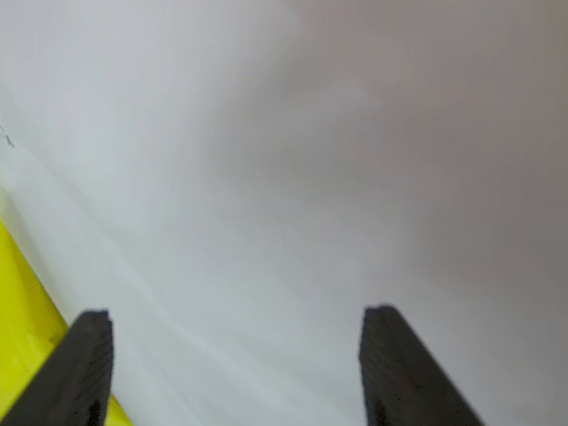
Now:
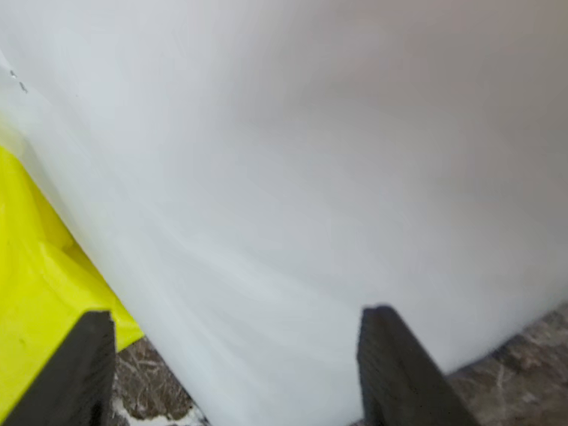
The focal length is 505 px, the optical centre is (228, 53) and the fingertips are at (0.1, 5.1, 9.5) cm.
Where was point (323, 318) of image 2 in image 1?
[324, 418]
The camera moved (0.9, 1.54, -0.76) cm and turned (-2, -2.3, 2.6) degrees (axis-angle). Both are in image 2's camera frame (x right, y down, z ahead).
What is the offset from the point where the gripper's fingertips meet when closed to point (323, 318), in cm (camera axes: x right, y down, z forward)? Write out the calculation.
In image 1: (324, 418)
Lens distortion: small
Corrected for the turn = (324, 418) rotated by (2, 2.3, -2.6) degrees = (358, 390)
Shift in y = 390 - 318 = 72 px
Pixels from centre = 390 - 53 = 337 px
Depth = (focal length * move down - pixels from centre * move ahead) / shift = (505 * 1.54 - 337 * (-0.76)) / 72 = (777.7 - (-256.12)) / 72 = 1033.82 / 72 = 14.4 cm
Right of the camera ≈ 2.7 cm
Down from the camera ≈ 7.0 cm
From the fingertips = (right, down, depth) - fingertips = (2.7, 7.0, 14.4) - (0.1, 5.1, 9.5) = (2.6, 1.9, 4.9) cm
Would closing now pinch that exact spot? no
